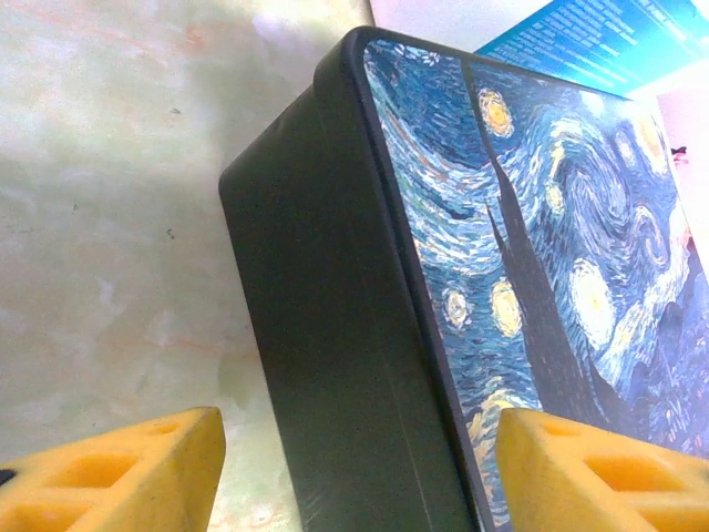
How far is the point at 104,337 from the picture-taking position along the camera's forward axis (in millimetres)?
131

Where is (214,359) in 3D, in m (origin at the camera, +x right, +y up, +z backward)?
(-0.049, -0.033, -0.151)

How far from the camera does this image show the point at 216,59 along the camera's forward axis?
17.8 cm

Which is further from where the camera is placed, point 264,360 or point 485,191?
point 264,360

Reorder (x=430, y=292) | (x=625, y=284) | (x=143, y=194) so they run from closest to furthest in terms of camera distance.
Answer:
(x=430, y=292)
(x=143, y=194)
(x=625, y=284)

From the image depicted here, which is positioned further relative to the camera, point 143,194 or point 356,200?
point 143,194

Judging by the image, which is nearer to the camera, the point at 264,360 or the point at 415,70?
the point at 415,70

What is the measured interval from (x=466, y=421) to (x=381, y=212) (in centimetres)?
5.2

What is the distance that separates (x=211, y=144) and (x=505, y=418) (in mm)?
141

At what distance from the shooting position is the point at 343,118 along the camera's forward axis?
0.10 m

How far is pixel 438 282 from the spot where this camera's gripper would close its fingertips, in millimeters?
33

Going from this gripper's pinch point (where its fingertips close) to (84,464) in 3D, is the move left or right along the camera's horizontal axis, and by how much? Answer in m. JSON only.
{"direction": "left", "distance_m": 0.045}

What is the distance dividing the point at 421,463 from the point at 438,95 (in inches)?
3.77

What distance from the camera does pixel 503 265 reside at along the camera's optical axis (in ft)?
0.40

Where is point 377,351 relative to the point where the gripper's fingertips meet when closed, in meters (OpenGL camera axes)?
(0.005, 0.008, -0.014)

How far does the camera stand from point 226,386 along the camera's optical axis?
5.96 inches

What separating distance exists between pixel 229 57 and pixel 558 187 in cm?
14.1

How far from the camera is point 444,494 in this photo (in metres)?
0.10

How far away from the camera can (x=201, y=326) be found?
0.493 feet

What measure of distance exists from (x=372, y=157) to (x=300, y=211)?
0.03m

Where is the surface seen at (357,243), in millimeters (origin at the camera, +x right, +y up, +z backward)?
(1, 6, -109)

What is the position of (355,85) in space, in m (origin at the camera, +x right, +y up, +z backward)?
(0.000, 0.042, -0.102)

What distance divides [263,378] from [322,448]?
0.122 ft

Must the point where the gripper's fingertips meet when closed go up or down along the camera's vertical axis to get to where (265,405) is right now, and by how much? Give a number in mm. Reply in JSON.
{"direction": "down", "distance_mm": 21}

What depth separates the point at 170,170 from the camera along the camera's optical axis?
0.510 ft

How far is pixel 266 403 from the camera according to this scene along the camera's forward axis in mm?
159

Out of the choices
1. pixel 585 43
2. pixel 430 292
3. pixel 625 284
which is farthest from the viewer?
pixel 585 43
